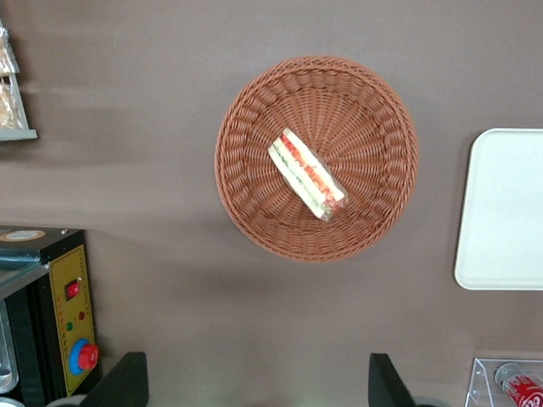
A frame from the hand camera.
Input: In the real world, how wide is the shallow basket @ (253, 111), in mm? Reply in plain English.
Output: The real-world width of the shallow basket @ (253, 111) is close to 292 millimeters.
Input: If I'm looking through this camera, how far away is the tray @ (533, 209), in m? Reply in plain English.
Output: Looking through the camera, the tray @ (533, 209) is about 0.609 meters away.
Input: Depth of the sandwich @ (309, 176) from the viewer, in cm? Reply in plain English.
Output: In this image, the depth of the sandwich @ (309, 176) is roughly 50.8 centimeters.
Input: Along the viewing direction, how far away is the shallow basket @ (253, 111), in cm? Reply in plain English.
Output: The range from the camera to the shallow basket @ (253, 111) is 55.2 centimeters.
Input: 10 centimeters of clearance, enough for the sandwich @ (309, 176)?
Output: yes
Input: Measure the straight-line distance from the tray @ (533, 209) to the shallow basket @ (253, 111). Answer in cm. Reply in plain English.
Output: The distance of the tray @ (533, 209) from the shallow basket @ (253, 111) is about 47.6 centimeters.
